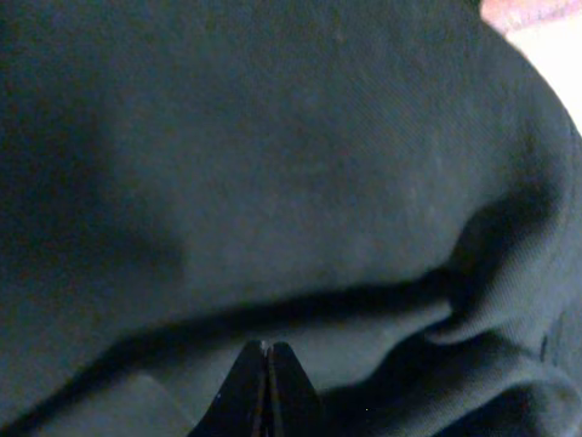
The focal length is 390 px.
The spot at (324, 158) and the spot at (78, 373) differ in depth, and the closer of them is the spot at (324, 158).
The scene depth at the spot at (207, 370) is 13.3 cm.
In this image, the depth of the spot at (509, 359) is roughly 12.8 cm.
distance from the spot at (423, 380) to the spot at (78, 183) is roughly 13.0 cm
Relative to the camera, the spot at (85, 168) sits at a depth of 11.9 cm.
